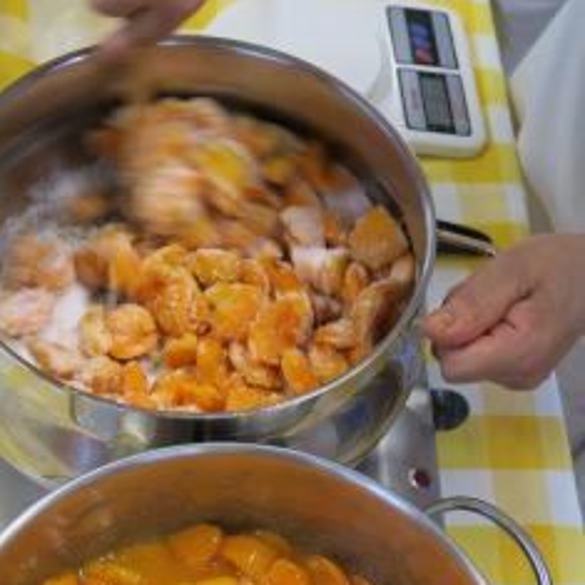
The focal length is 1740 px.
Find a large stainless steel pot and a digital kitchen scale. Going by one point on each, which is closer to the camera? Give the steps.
Large stainless steel pot: pixel (46, 143), depth ≈ 132.6 cm
Digital kitchen scale: pixel (377, 58), depth ≈ 151.1 cm
Depths: 132.6 < 151.1
Answer: large stainless steel pot
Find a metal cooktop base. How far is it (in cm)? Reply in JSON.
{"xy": [8, 504], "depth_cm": 127.5}
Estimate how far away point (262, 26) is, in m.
1.542
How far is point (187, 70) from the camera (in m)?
1.320
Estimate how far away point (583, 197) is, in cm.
149.5
